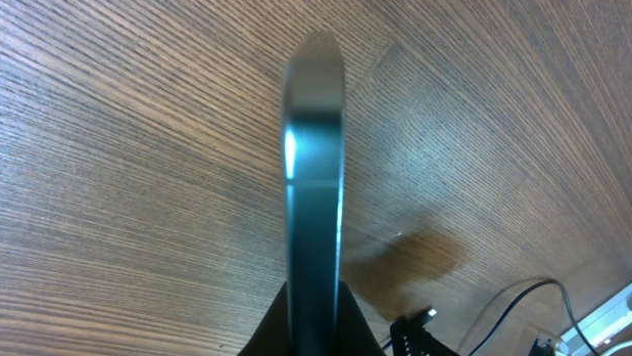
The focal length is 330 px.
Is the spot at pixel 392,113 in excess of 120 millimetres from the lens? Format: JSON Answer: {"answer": true}
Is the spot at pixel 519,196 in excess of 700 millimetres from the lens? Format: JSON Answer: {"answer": false}
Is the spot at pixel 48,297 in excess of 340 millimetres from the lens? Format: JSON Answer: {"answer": false}
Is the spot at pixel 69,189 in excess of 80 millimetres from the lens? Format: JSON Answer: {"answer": true}
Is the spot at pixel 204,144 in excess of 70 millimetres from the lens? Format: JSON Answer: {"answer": true}
